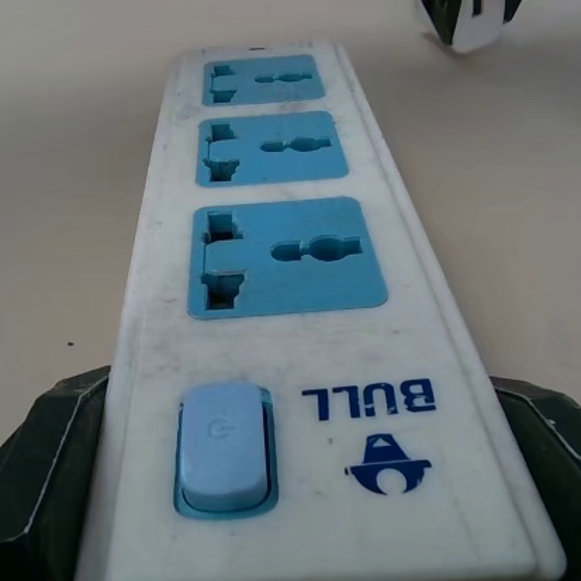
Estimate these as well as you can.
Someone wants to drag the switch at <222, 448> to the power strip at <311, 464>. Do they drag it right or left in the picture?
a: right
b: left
a
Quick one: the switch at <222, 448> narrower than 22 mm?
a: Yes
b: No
a
